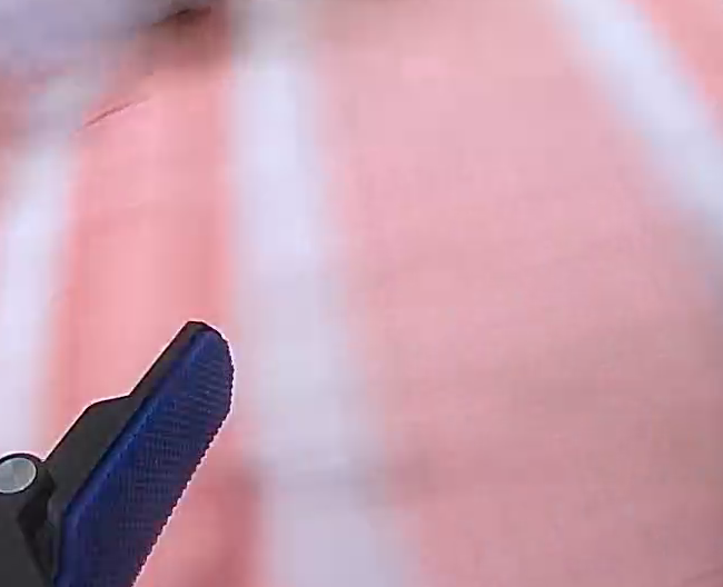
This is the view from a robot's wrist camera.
**Question:** I want to know how far the spot at <265, 240> is from the camera. Give it in millimetres.
**Answer:** 179

**Question:** What's the distance to the spot at <196, 386> from the camera position? Give it in millimetres.
**Answer:** 114

**Question:** Less than 300 millimetres between the lens and the spot at <662, 393>? (yes/no)
**Answer:** yes

**Question:** which of the spot at <144, 214> and the spot at <207, 476> does the camera see from farther away
**Answer:** spot at <144, 214>

